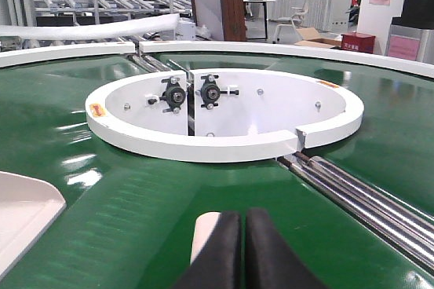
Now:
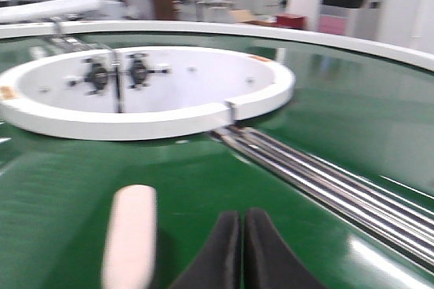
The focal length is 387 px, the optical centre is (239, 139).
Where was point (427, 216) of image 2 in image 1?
out of view
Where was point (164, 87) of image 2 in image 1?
[234, 108]
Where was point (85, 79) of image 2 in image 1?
[162, 98]
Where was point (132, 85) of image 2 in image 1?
[204, 105]
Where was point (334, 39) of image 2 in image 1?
[406, 64]
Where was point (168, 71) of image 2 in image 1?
[238, 93]
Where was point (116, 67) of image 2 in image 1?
[190, 88]
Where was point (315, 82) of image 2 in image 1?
[385, 110]
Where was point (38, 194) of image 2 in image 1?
[124, 209]
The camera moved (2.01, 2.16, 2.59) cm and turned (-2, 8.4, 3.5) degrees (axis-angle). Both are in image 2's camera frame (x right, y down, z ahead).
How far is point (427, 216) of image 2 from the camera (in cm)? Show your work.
Match in image 1: out of view, so can't triangulate
Estimated depth ≈ 47.0 cm
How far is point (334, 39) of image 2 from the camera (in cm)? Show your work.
Match in image 1: (406, 64)
Lens distortion: small
Corrected for the turn = (406, 64) rotated by (2, -8.4, -3.5) degrees = (338, 46)
Shift in y = 46 - 39 = 7 px, too small to triangulate
Estimated depth ≈ 144.6 cm
